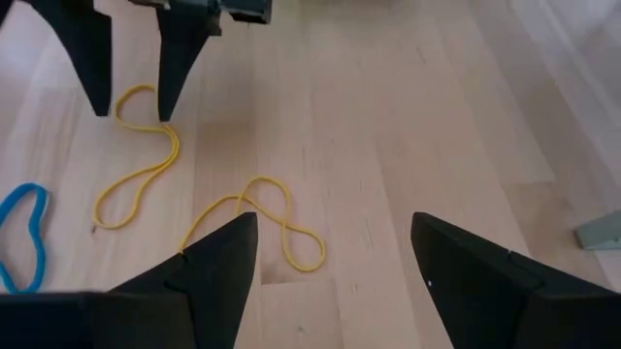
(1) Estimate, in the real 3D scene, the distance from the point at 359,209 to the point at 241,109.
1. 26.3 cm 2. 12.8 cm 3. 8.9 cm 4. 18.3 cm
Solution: 2.
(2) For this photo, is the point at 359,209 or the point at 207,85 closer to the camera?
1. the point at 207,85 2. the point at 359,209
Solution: 2.
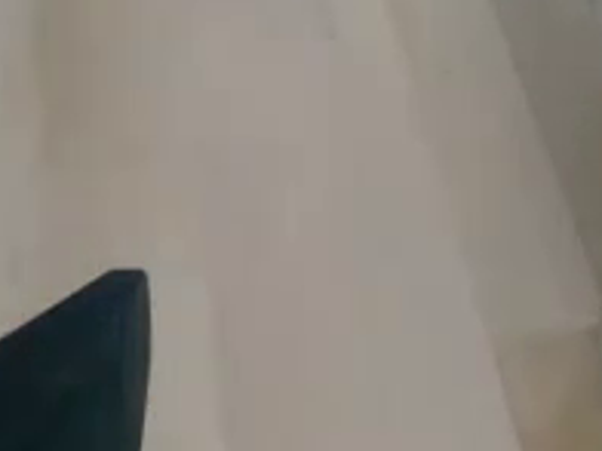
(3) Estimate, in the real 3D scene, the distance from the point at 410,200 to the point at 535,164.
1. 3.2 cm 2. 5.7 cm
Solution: 2.
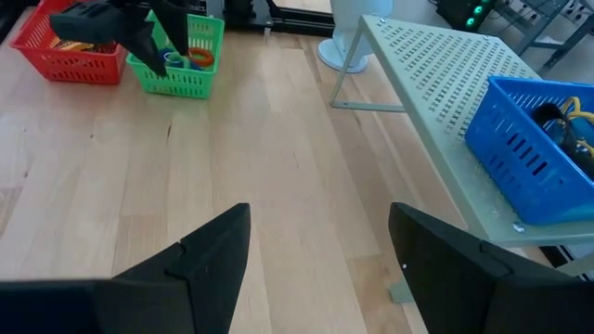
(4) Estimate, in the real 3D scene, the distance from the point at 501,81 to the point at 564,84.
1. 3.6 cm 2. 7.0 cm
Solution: 2.
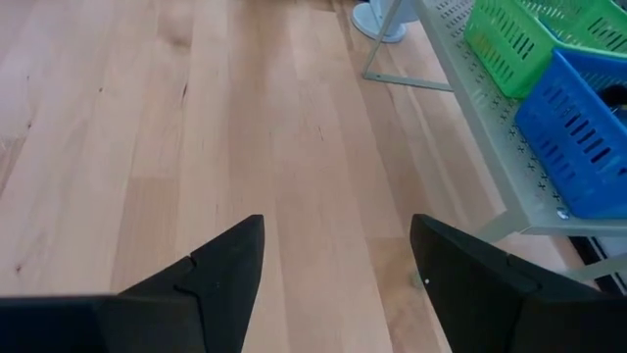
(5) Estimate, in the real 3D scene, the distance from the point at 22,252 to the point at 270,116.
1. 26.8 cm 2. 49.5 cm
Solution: 1.
